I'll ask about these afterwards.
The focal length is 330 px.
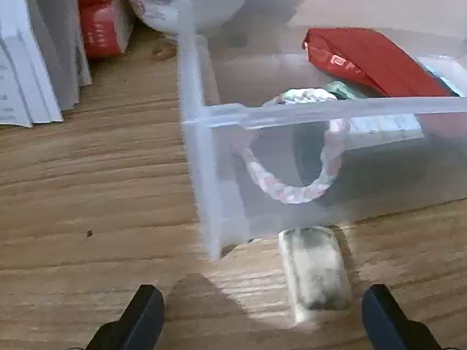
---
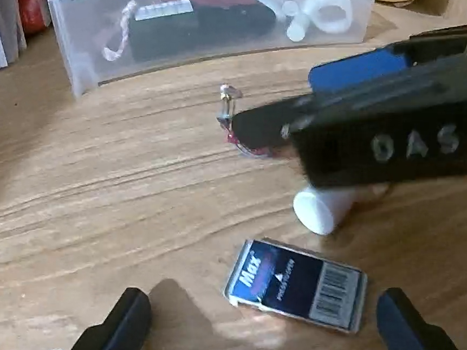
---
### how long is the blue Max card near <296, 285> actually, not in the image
About 0.055 meters.

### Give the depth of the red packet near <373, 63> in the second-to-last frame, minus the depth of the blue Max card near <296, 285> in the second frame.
0.054 meters.

